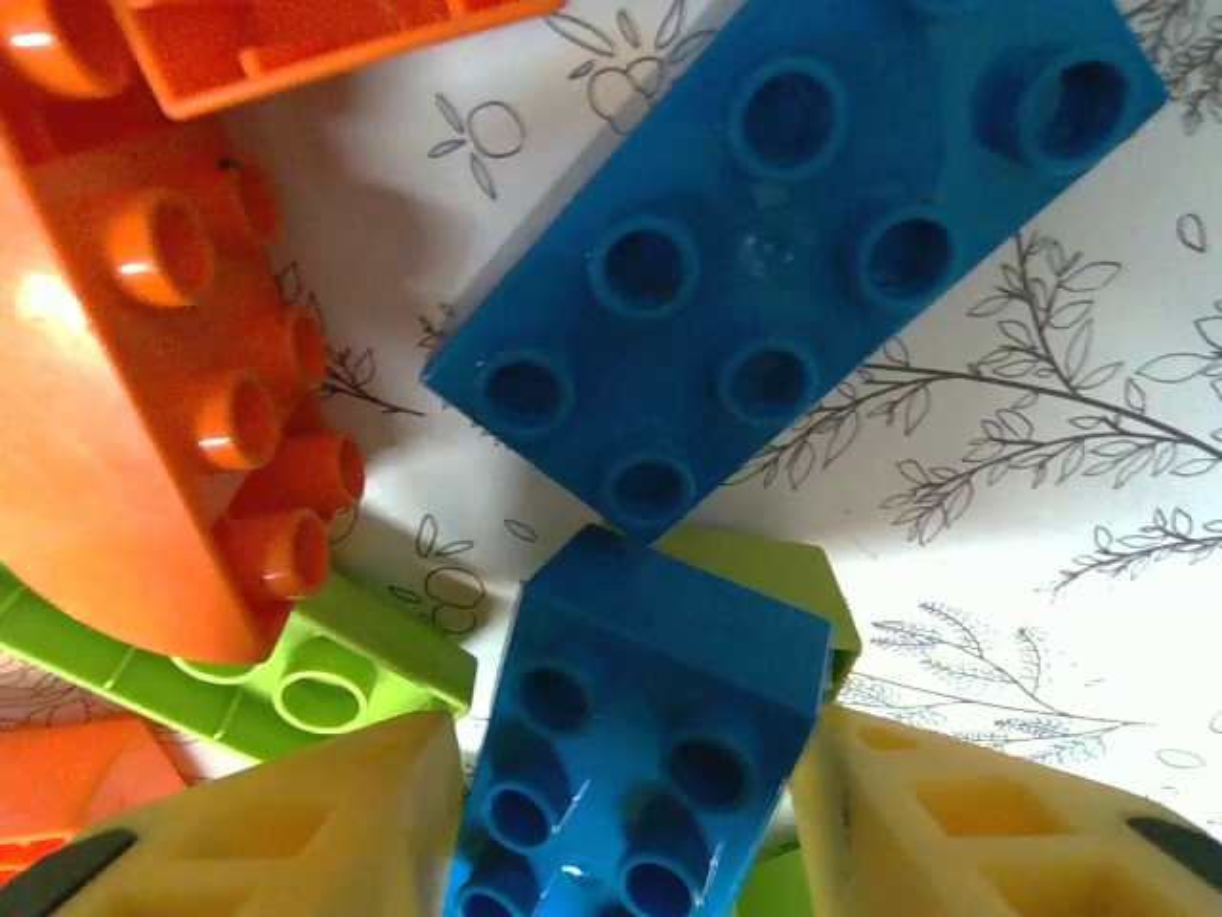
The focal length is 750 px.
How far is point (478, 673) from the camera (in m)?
0.121
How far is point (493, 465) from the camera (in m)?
0.100
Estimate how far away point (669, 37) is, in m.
0.074
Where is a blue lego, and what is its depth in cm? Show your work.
Pixel: (659, 692)
Edges: (493, 713), (780, 792)
Size in pixels = √((780 - 493)² + (792 - 713)²) = 298 px
Real size ≈ 3.0 cm
Depth = focal length × real size / size in pixels = 750 × 3.0 / 298 = 7.6 cm
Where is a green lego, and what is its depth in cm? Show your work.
Pixel: (354, 663)
Edges: (35, 663), (474, 670)
Size in pixels = √((474 - 35)² + (670 - 663)²) = 439 px
Real size ≈ 5.7 cm
Depth = focal length × real size / size in pixels = 750 × 5.7 / 439 = 9.7 cm
